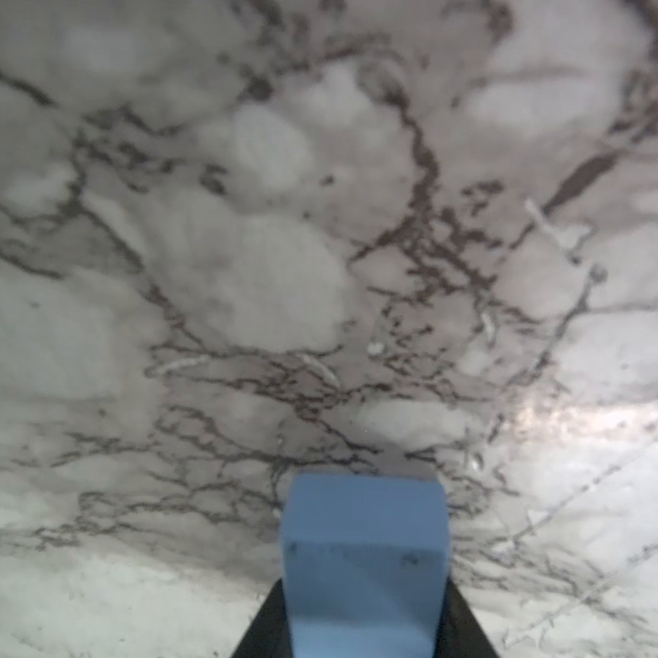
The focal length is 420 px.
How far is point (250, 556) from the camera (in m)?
0.095
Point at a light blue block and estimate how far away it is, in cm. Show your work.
Location: (364, 531)
Endpoints: (286, 600), (442, 600)
Span in pixels = 442 - 286 = 156 px
Actual span ≈ 2.8 cm
Depth = focal length · actual span / span in pixels = 420 · 2.8 / 156 = 7.5 cm
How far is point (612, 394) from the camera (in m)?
0.069
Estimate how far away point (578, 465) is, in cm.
7.6
